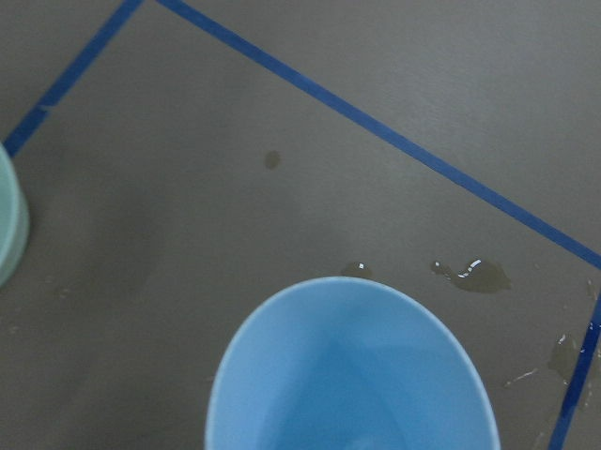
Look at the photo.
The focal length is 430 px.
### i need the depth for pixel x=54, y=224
247 millimeters

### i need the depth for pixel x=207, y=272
256 millimeters

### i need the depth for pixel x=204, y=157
270 millimeters

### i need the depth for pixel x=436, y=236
286 millimeters

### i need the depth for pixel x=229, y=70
285 millimeters

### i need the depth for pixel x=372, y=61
304 millimeters

